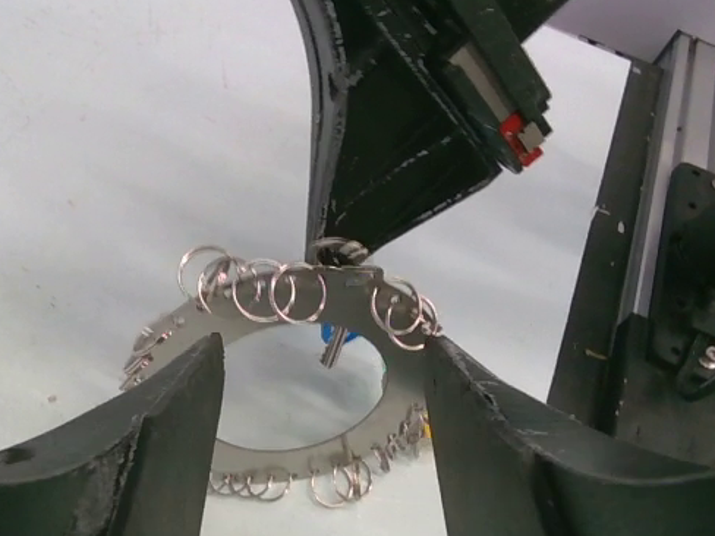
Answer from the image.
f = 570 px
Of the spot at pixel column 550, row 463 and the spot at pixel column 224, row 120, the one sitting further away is the spot at pixel column 224, row 120.
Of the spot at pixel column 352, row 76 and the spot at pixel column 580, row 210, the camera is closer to the spot at pixel column 352, row 76.
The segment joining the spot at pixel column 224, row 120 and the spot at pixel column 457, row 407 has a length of 36.4 cm.
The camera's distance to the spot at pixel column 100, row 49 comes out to 44.7 cm.
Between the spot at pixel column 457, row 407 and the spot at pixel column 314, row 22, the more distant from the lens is the spot at pixel column 314, row 22.
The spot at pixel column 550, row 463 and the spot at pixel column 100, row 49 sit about 48.3 cm from each other.
